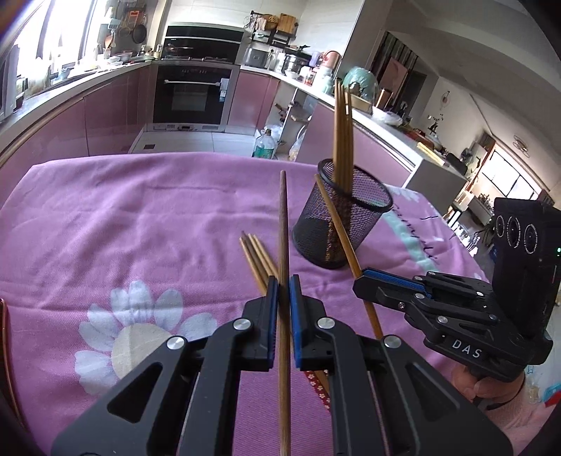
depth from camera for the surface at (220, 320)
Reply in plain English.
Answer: From the lens, the surface at (220, 320) is about 0.163 meters away.
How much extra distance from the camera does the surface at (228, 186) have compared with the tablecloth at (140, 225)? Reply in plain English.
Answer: The camera's distance to the surface at (228, 186) is greater than its distance to the tablecloth at (140, 225) by 0.092 meters.
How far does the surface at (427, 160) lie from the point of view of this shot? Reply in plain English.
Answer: Relative to the camera, the surface at (427, 160) sits at a depth of 0.623 meters.
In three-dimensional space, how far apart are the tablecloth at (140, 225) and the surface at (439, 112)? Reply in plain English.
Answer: As the crow flies, the tablecloth at (140, 225) to the surface at (439, 112) is 5.414 meters.
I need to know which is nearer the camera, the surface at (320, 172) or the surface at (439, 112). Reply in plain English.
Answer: Comparing how far the surface at (320, 172) and the surface at (439, 112) are from the camera, the nearer is the surface at (320, 172).
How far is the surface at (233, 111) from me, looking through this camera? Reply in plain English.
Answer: The camera is separated from the surface at (233, 111) by 2.031 meters.
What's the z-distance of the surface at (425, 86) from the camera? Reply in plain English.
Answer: The estimated depth of the surface at (425, 86) from the camera is 2.933 meters.
